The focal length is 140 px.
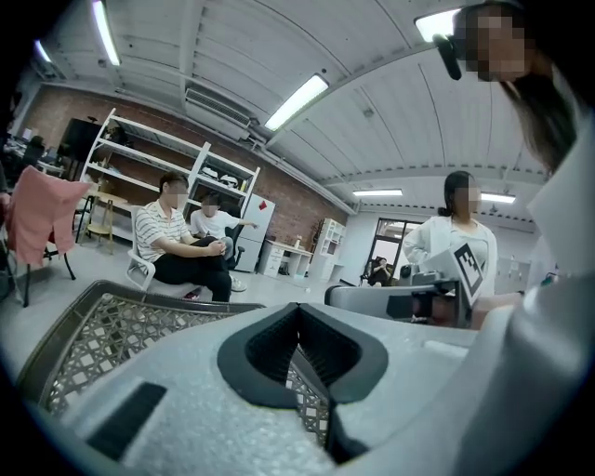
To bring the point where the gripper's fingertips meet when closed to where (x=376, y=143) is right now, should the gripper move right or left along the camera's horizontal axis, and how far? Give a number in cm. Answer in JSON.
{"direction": "right", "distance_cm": 129.1}

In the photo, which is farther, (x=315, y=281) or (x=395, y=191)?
(x=315, y=281)

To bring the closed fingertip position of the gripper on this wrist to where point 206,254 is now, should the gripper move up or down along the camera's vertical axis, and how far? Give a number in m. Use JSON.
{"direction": "down", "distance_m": 0.069}

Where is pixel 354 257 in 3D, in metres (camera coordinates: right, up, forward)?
(1.974, -0.752, 4.640)

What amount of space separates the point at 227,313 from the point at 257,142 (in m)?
2.98

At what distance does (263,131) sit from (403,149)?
258.6 cm

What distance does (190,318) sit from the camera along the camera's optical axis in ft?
1.03

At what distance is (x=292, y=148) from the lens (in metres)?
2.81

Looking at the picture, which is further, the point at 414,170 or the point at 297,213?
the point at 297,213

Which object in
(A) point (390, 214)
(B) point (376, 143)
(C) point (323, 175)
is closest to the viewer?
(B) point (376, 143)

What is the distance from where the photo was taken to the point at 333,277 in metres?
4.56

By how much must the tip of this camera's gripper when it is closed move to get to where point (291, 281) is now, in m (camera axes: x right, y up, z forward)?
(-0.156, -1.011, 3.046)

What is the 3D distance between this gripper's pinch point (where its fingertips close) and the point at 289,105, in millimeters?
2077

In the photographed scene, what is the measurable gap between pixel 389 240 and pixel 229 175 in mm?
4815

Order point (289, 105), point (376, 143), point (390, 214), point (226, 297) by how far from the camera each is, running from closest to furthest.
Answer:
1. point (226, 297)
2. point (289, 105)
3. point (376, 143)
4. point (390, 214)

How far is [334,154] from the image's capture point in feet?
8.57

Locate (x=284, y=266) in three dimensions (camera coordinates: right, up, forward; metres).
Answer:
(-0.343, -0.825, 3.668)

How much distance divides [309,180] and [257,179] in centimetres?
126.4

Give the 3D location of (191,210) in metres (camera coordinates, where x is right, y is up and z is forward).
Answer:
(-1.984, 0.468, 2.247)

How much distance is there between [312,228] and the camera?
4239 mm

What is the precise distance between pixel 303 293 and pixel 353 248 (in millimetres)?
2894

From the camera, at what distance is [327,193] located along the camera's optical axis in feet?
12.40

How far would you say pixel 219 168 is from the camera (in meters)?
2.40

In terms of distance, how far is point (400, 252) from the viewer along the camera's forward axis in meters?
3.79

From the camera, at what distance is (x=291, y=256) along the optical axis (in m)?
3.70

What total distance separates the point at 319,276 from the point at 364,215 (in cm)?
274.7

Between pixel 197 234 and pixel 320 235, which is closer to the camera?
pixel 197 234
